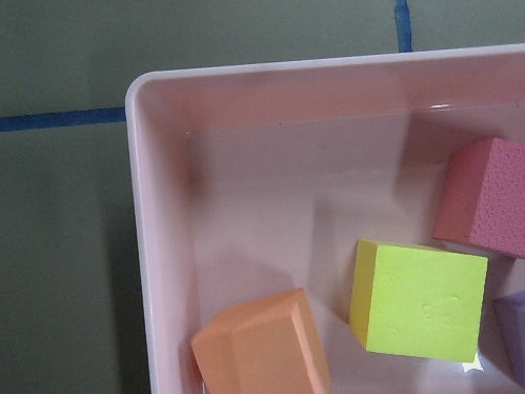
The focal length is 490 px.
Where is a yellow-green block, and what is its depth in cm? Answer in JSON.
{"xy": [417, 300], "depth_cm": 28.0}
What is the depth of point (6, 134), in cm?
33.9
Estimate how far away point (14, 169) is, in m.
0.34
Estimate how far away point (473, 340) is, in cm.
28.0
